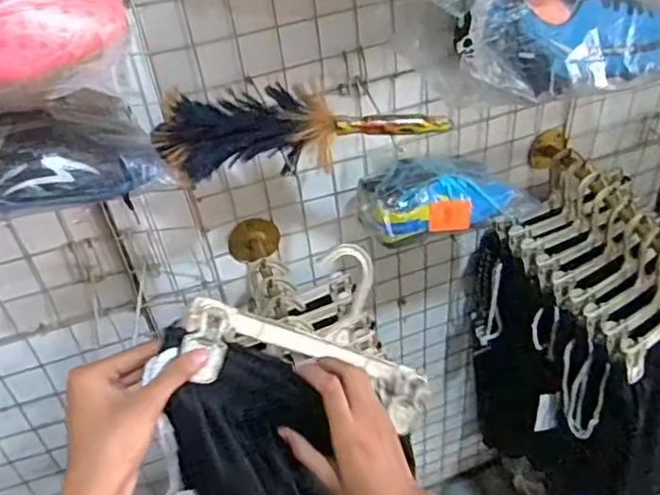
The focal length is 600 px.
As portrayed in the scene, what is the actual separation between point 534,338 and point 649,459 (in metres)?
0.239

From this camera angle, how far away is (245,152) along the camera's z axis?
0.661 metres

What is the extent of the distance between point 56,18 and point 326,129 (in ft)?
0.960

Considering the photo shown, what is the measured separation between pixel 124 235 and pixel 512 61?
1.715 feet

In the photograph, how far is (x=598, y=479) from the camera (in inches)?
37.92

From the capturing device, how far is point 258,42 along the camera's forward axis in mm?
707

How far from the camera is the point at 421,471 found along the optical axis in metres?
1.423

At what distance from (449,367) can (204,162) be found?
0.782m

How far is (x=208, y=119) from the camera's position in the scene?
642 mm

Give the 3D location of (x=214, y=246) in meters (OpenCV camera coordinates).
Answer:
(-0.165, -0.002, 0.853)

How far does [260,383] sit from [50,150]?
0.282 meters

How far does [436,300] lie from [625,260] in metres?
0.339

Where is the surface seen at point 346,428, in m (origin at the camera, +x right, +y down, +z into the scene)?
(0.013, 0.140, 0.463)

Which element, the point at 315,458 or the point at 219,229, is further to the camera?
the point at 219,229

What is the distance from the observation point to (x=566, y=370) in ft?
2.943

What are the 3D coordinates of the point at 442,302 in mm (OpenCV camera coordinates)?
(207, 102, 1102)

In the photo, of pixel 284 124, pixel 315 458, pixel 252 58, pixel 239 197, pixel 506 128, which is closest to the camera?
pixel 315 458

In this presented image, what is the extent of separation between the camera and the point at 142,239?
31.63 inches

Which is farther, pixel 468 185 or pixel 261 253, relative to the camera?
pixel 261 253

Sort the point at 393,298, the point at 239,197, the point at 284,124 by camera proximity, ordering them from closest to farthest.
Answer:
the point at 284,124 → the point at 239,197 → the point at 393,298

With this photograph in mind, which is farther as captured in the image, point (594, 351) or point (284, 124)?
point (594, 351)

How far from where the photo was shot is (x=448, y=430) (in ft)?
4.467

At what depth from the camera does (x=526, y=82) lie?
0.634 meters
